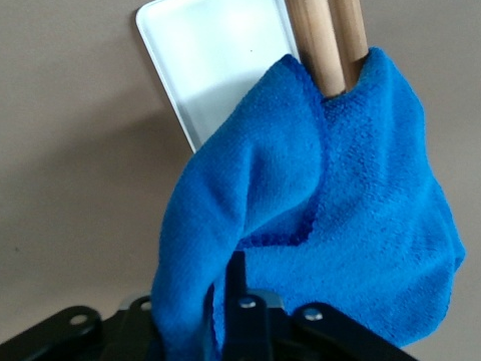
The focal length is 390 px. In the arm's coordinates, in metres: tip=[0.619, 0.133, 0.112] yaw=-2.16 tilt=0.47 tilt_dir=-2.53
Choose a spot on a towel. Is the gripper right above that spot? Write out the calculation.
Towel: pixel (368, 203)
Spot straight below the gripper: (147, 181)
Offset right in the image ≈ 0.057 m
Offset up in the image ≈ 0.032 m, ignoring height (the point only appears below the landing spot because of the viewpoint)
Image right, in the arm's axes = (cos(yaw), sin(yaw)) = (cos(-2.16), sin(-2.16)) = (-0.556, -0.831)
Image up, in the arm's axes = (-sin(yaw), cos(yaw)) = (0.831, -0.556)
Move = offset right * image right + offset up * image up = 0.057 * (-0.556, -0.831) + 0.032 * (0.831, -0.556) = (-0.005, -0.065) m
Goal = tip + move = (0.619, 0.133) + (-0.005, -0.065) = (0.614, 0.068) m
Distance to move = sqrt((-0.005)^2 + (-0.065)^2) = 0.065 m
Lined up (within 0.02 m)? 0.065 >= 0.02, so no
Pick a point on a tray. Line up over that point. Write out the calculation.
Tray: pixel (210, 51)
Spot straight below the gripper: (147, 181)
Offset right in the image ≈ 0.051 m
Offset up in the image ≈ 0.084 m
Image right, in the arm's axes = (cos(yaw), sin(yaw)) = (cos(-2.16), sin(-2.16)) = (-0.556, -0.831)
Image up, in the arm's axes = (-sin(yaw), cos(yaw)) = (0.831, -0.556)
Move = offset right * image right + offset up * image up = 0.051 * (-0.556, -0.831) + 0.084 * (0.831, -0.556) = (0.041, -0.089) m
Goal = tip + move = (0.619, 0.133) + (0.041, -0.089) = (0.660, 0.044) m
Distance to move = sqrt(0.041^2 + (-0.089)^2) = 0.098 m
Already lined up (within 0.02 m)? 0.098 >= 0.02, so no
